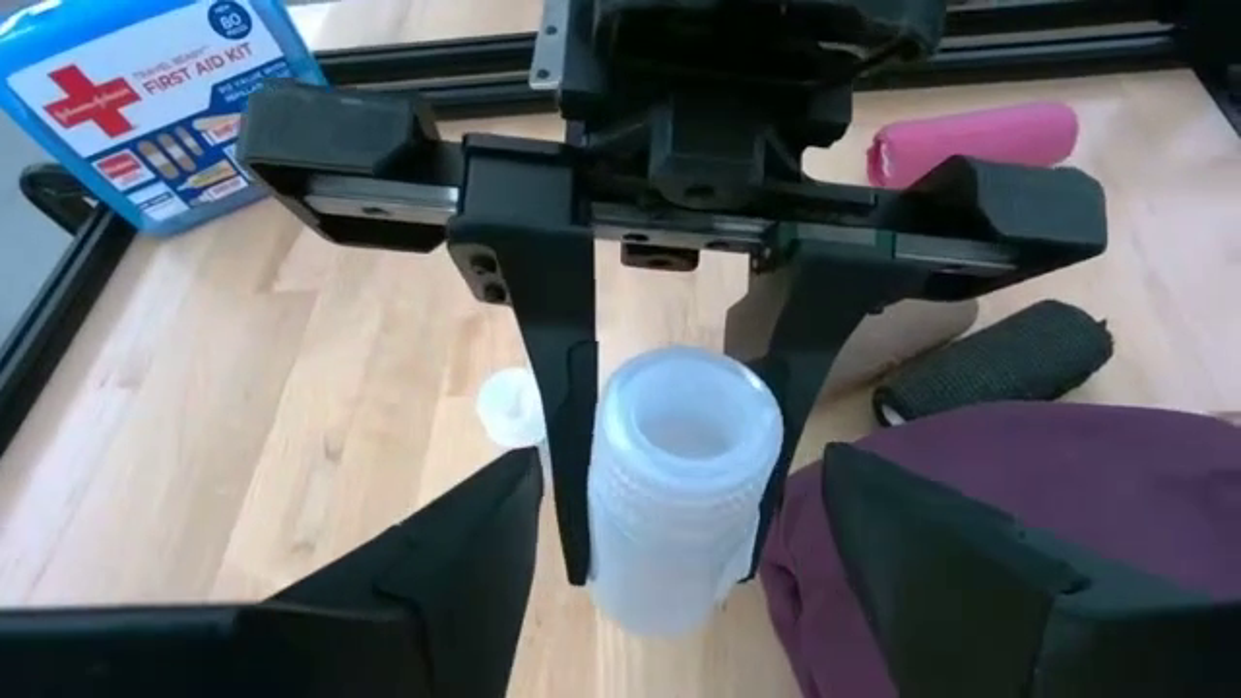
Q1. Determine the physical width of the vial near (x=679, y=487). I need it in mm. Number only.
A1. 31

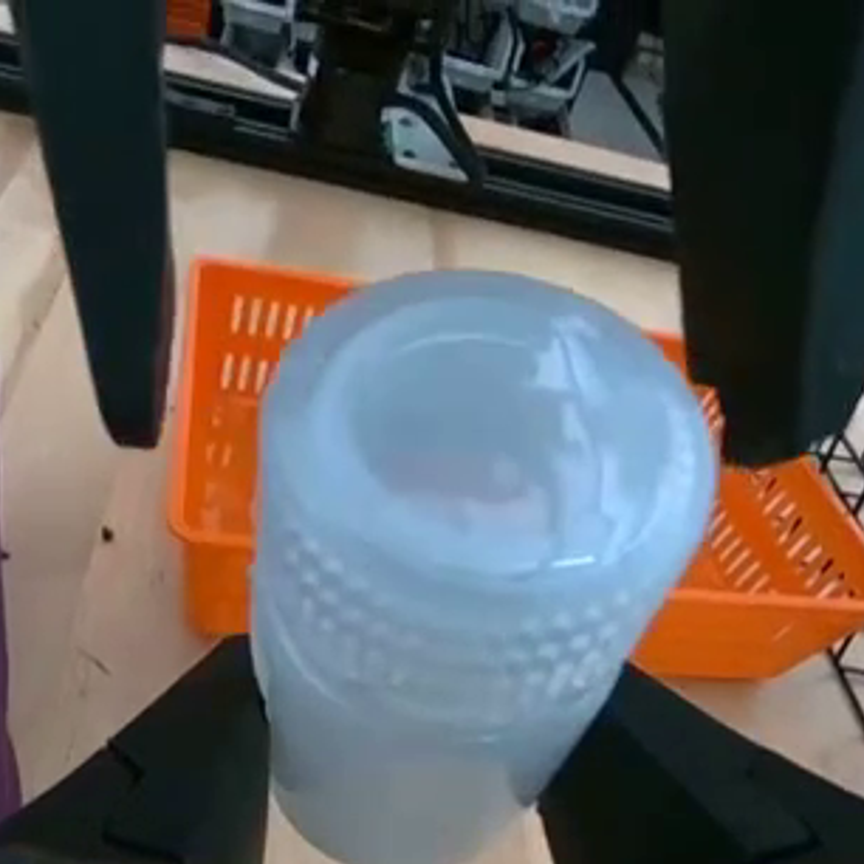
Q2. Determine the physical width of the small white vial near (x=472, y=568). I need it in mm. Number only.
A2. 30

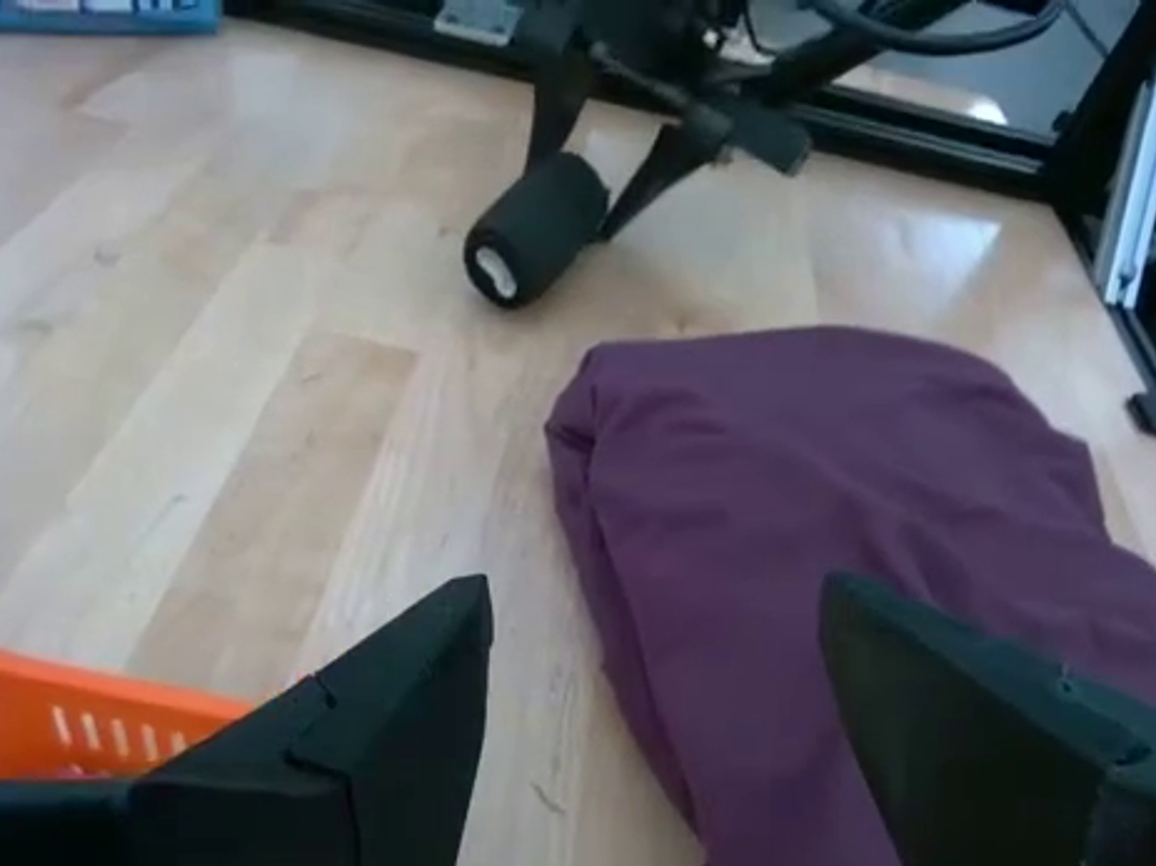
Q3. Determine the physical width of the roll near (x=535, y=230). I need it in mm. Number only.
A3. 43

